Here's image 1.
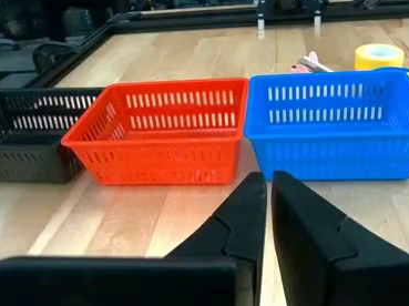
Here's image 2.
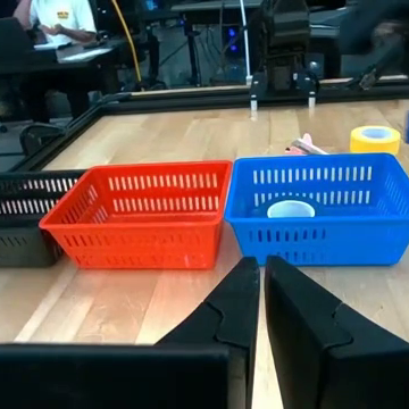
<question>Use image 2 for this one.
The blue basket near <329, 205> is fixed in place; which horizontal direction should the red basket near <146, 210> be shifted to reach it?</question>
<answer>Right</answer>
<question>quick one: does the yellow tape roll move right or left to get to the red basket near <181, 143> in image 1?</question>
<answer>Left</answer>
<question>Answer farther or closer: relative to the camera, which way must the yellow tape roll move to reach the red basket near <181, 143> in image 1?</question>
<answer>Closer</answer>
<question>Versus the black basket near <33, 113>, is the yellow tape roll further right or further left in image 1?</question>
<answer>Right</answer>
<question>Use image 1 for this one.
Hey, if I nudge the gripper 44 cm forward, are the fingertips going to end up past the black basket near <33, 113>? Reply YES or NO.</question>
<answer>YES</answer>
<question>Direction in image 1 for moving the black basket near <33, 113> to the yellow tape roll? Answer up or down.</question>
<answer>Up</answer>
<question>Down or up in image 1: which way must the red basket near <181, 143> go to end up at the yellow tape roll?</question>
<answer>Up</answer>
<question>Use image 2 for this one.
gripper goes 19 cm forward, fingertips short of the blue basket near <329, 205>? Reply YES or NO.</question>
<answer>YES</answer>
